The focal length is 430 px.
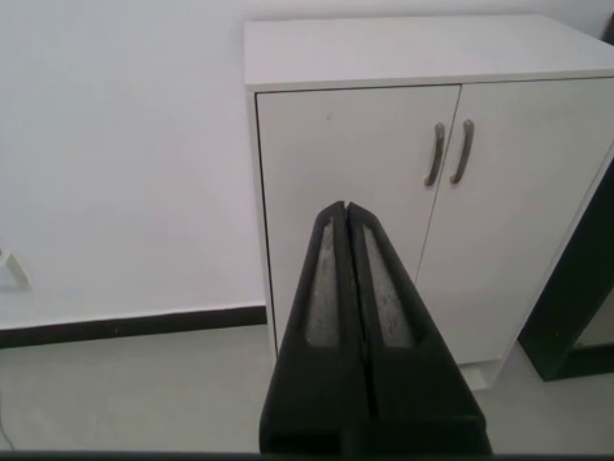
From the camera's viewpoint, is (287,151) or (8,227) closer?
(287,151)

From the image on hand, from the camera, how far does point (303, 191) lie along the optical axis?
0.534 meters

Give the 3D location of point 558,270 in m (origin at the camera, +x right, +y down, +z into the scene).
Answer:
(0.534, 0.085, 0.892)

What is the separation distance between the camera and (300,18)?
2.177 ft

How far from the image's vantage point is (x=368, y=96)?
1.538 feet

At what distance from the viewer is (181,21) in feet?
2.130

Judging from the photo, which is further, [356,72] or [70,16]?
[70,16]

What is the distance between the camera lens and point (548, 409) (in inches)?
37.88

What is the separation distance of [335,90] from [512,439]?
0.866 metres

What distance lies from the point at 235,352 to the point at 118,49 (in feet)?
2.314

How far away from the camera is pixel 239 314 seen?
3.531 feet

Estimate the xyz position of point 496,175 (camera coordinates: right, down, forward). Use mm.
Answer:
(257, -74, 573)

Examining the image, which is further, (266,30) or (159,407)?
(159,407)

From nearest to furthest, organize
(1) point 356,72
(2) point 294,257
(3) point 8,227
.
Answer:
1. (1) point 356,72
2. (2) point 294,257
3. (3) point 8,227

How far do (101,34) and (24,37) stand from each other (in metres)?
0.111

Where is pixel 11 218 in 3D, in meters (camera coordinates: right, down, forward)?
(-0.572, -0.023, 0.826)

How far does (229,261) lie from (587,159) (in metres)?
0.706

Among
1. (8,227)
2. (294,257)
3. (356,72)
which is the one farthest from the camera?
(8,227)

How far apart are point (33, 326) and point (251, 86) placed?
918 millimetres

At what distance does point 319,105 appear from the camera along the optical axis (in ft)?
1.526

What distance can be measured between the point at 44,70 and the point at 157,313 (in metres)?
0.593

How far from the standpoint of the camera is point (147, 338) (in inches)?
42.21

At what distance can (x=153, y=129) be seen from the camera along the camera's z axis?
0.749 metres
